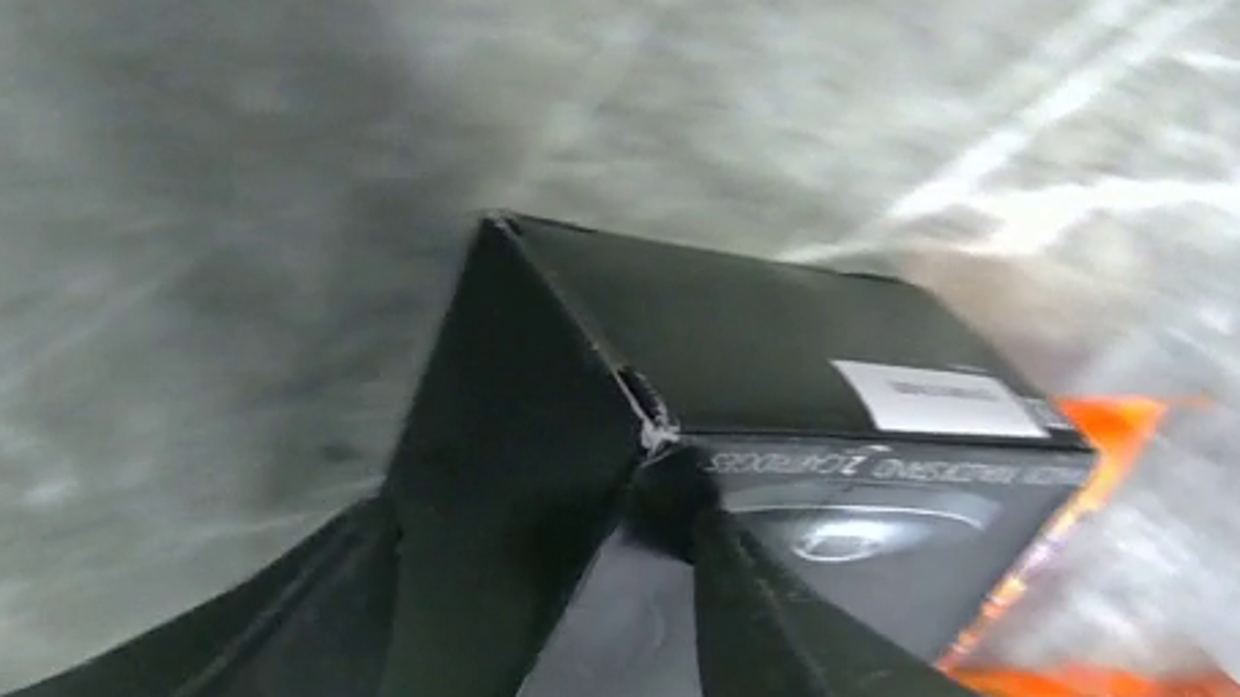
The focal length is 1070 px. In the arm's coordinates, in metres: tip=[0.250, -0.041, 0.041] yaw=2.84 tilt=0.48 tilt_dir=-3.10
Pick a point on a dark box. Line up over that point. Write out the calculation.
Dark box: at (621, 381)
Spot straight below the gripper: (541, 527)
Gap right in the picture: about 0.009 m
Gap up in the picture: about 0.027 m
Picture right, in the arm's axes = (cos(yaw), sin(yaw)) = (cos(2.84), sin(2.84)) = (-0.955, 0.297)
Picture up, in the arm's axes = (-sin(yaw), cos(yaw)) = (-0.297, -0.955)
Move = gap right * picture right + gap up * picture up = 0.009 * (-0.955, 0.297) + 0.027 * (-0.297, -0.955) = (-0.017, -0.023) m
Goal = tip + move = (0.250, -0.041) + (-0.017, -0.023) = (0.233, -0.064) m
Length of the move = sqrt((-0.017)^2 + (-0.023)^2) = 0.029 m
Lined up to begin with (within 0.02 m)? 0.029 >= 0.02, so no
